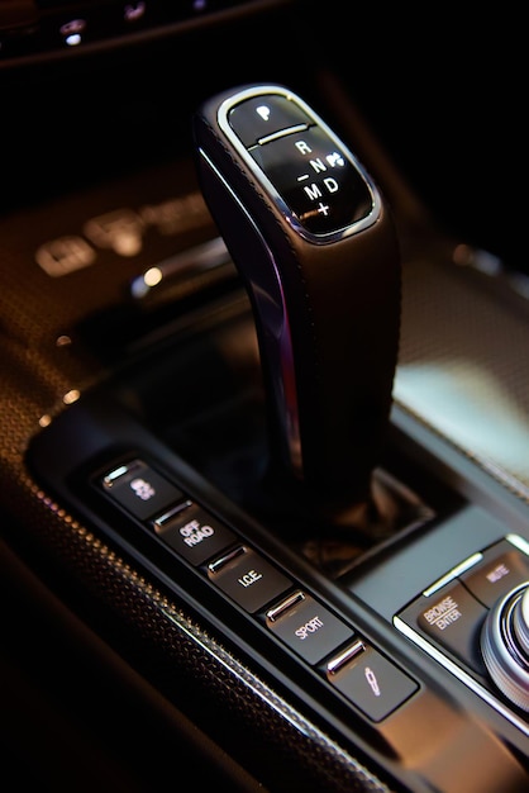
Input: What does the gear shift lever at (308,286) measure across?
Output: Roughly 1.7 in
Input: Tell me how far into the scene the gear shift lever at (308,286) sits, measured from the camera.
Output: Roughly 15.6 in
